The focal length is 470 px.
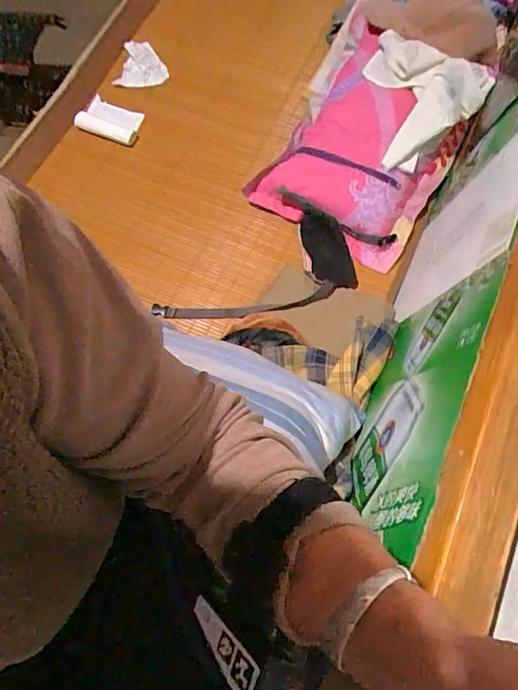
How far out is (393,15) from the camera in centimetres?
102.6

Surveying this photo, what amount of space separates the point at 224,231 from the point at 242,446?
0.76 meters

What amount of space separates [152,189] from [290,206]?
1.017 ft

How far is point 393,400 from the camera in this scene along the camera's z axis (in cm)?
65.4

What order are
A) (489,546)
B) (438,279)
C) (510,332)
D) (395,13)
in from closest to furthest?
(489,546) → (510,332) → (438,279) → (395,13)

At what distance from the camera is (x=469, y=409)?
1.502ft

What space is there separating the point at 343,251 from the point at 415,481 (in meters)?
0.57

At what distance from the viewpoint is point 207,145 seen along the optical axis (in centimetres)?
105.7

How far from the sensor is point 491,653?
0.17 m

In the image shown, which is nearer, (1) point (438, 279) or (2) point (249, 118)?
(1) point (438, 279)

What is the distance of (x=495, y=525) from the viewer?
0.40 meters

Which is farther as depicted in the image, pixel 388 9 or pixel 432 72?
pixel 388 9

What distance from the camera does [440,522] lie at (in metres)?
0.41

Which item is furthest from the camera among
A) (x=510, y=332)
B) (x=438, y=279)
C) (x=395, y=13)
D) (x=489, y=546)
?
(x=395, y=13)

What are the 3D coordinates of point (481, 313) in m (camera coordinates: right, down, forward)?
(0.246, -0.034, 0.517)

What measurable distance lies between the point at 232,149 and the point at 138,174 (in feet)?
0.71

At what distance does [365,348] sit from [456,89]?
604 millimetres

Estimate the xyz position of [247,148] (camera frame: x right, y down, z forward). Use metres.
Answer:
(-0.026, -0.442, 1.053)

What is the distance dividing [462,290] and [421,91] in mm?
545

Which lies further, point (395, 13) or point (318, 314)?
point (395, 13)

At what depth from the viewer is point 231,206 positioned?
0.99 m

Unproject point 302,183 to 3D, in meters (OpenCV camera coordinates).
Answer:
(0.088, -0.326, 0.947)

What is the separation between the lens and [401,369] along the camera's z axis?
2.270 ft
